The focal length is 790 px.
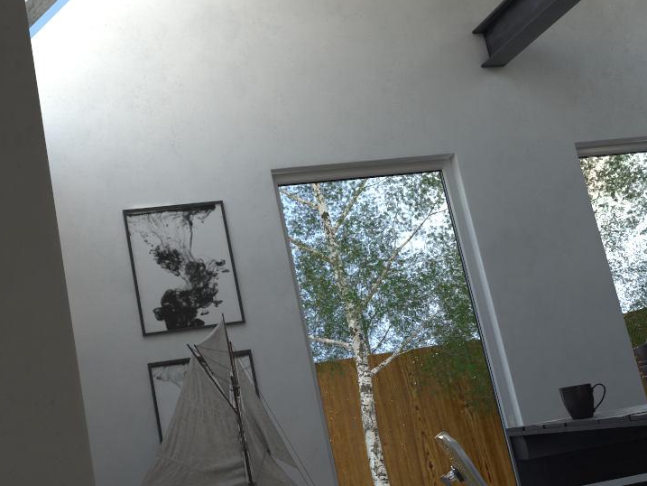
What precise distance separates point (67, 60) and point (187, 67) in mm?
572

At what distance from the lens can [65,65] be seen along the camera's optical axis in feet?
11.8

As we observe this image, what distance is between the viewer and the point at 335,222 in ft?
13.0

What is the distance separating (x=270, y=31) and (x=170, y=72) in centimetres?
58

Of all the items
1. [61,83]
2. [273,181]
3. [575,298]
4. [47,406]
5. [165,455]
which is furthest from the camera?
[575,298]

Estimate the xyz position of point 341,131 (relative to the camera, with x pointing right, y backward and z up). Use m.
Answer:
(0.08, -4.00, 0.54)

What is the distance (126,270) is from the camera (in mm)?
3414

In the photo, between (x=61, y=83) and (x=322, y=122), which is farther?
(x=322, y=122)

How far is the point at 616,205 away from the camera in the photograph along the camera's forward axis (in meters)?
4.53

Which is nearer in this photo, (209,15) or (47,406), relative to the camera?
(47,406)

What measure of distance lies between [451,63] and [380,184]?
77 centimetres

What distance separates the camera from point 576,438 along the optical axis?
2.99 meters

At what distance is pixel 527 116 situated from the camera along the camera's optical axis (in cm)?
441

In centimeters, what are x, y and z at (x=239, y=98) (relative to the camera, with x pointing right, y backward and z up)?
(-40, -385, 69)

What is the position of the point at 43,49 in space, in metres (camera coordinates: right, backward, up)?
(-1.28, -3.57, 0.91)

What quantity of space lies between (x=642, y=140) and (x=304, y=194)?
1.97 m

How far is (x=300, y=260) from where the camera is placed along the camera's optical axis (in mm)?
3825

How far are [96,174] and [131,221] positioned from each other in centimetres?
27

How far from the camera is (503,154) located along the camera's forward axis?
4.29 metres

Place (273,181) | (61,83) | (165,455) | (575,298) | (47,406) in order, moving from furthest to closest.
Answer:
(575,298) → (273,181) → (61,83) → (165,455) → (47,406)

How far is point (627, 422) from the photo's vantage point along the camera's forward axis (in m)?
2.45

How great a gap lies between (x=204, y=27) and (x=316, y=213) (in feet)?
3.47
